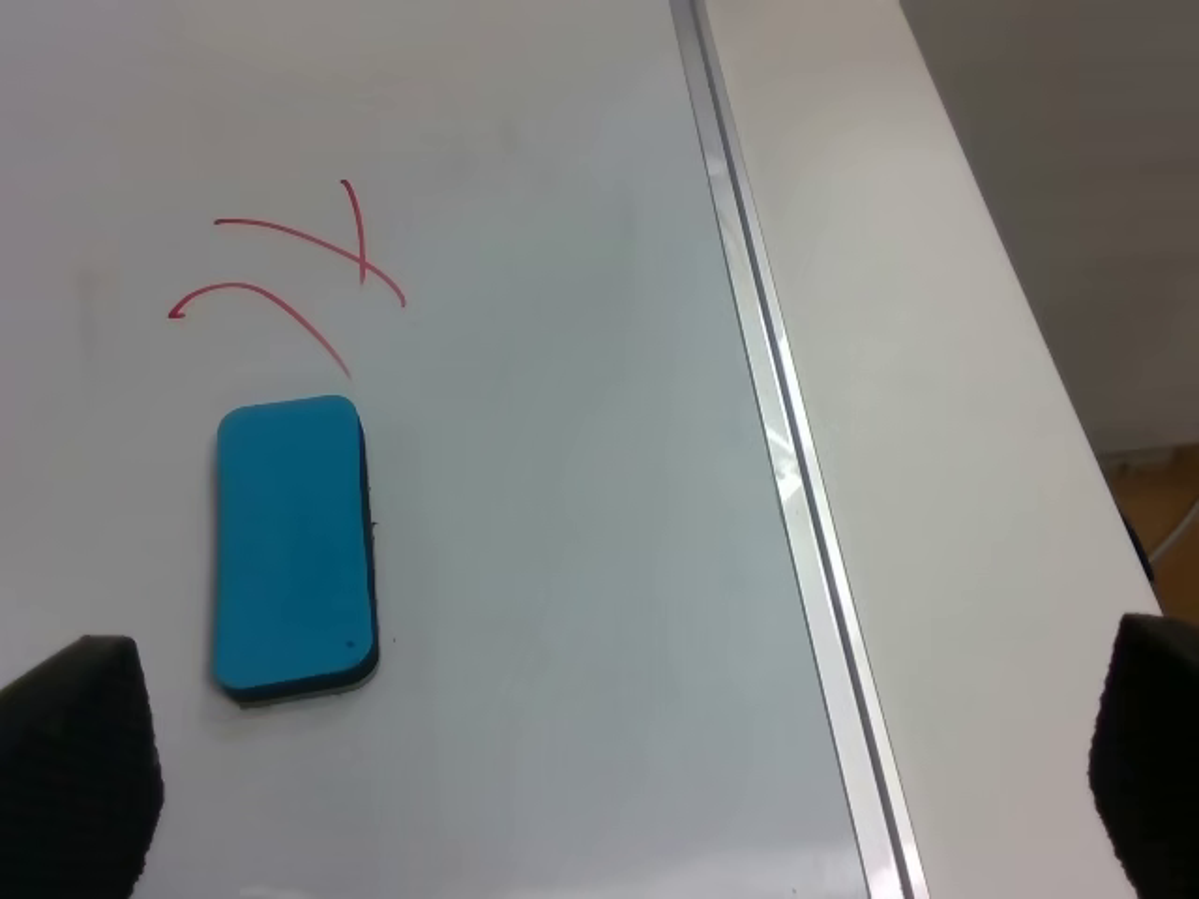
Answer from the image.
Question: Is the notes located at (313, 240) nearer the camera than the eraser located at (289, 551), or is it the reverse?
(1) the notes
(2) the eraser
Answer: (2)

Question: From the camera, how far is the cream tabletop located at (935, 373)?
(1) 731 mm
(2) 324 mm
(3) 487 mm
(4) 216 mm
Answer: (3)

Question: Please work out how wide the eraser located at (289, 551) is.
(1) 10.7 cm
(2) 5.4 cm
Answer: (2)

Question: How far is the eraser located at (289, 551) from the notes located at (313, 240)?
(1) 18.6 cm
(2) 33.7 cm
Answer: (1)

